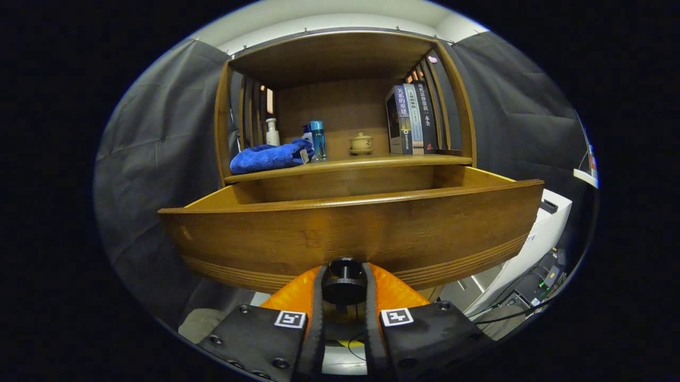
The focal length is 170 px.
Prompt: What distance is the surface at [448, 169] from the camera at?
Response: 36 centimeters

Prompt: What distance is the surface at [266, 141] from the camera at?
Response: 53 centimeters

Prompt: What distance is the surface at [312, 255] from the camera at?
Response: 14 centimeters

